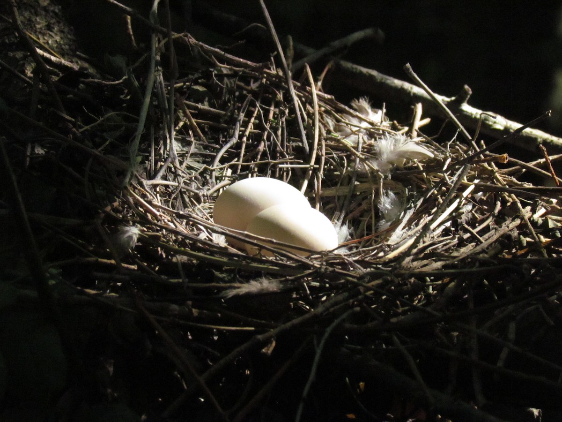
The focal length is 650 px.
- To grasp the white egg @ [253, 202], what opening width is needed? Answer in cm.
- It measures about 3.6 centimetres.
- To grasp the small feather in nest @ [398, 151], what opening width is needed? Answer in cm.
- It measures about 2.1 centimetres.
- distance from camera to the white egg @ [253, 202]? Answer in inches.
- The depth is 13.9 inches.
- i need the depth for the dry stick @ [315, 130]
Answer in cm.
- That's 42.9 centimetres.
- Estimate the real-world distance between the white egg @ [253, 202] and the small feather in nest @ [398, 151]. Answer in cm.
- It comes to 10.6 centimetres.
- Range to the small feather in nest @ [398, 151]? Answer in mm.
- Roughly 402 millimetres from the viewpoint.
